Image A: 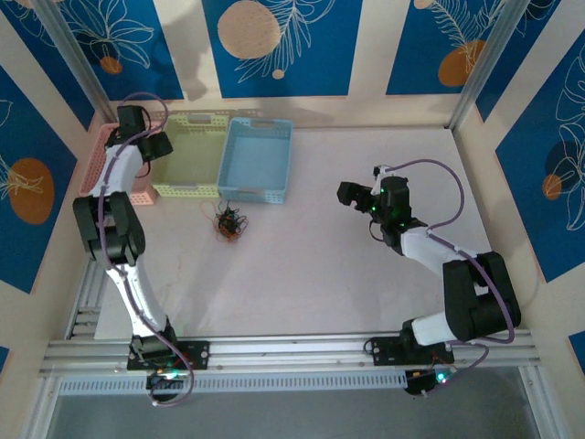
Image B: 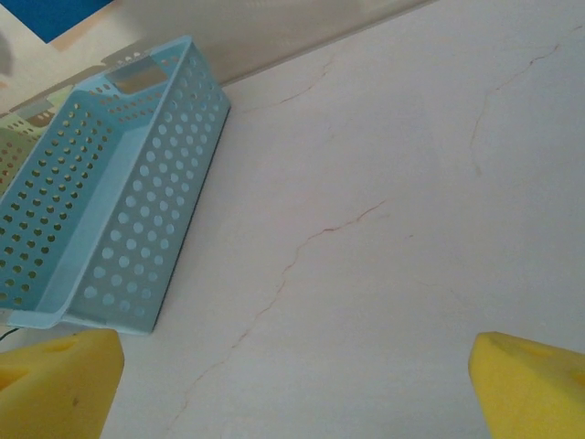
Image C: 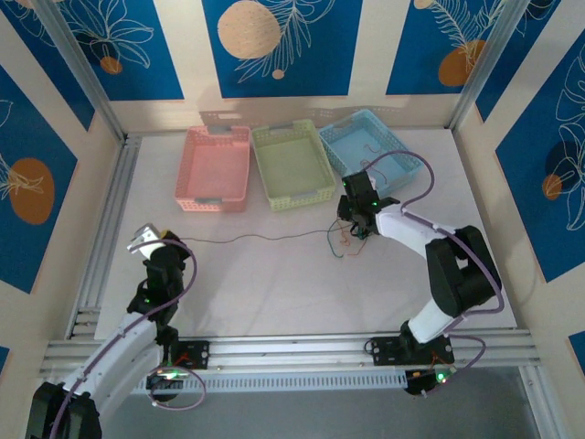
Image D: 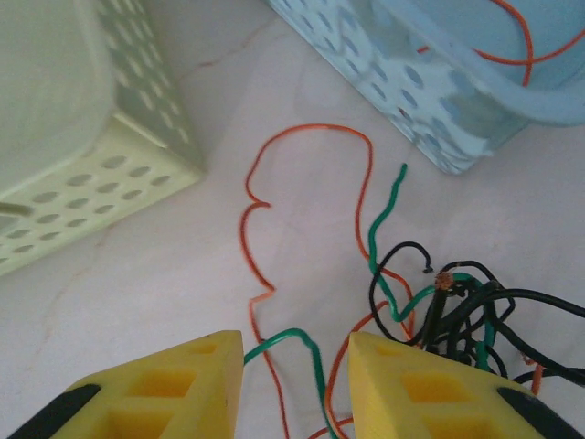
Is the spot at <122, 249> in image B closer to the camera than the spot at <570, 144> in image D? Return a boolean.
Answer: false
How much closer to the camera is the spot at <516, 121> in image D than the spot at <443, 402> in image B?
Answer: 9.5 cm
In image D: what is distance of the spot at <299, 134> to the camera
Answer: 17.0 cm
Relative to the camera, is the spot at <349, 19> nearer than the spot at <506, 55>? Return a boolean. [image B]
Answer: false
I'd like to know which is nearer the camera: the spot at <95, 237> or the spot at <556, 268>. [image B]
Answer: the spot at <556, 268>
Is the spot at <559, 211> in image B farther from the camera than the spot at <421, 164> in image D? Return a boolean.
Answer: true
